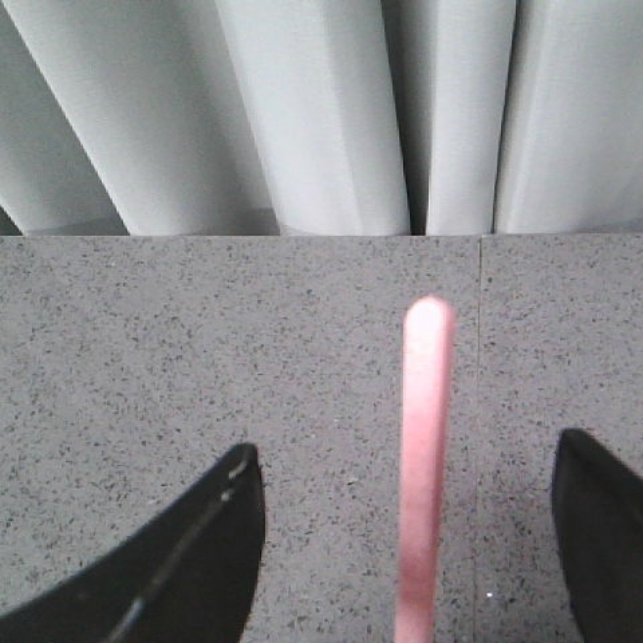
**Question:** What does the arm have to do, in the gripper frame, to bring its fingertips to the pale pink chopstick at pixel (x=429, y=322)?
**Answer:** 0.2 centimeters to the right, then 2.8 centimeters up, then 0.8 centimeters forward

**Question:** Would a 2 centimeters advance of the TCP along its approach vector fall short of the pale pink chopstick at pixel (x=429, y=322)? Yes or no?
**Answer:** no

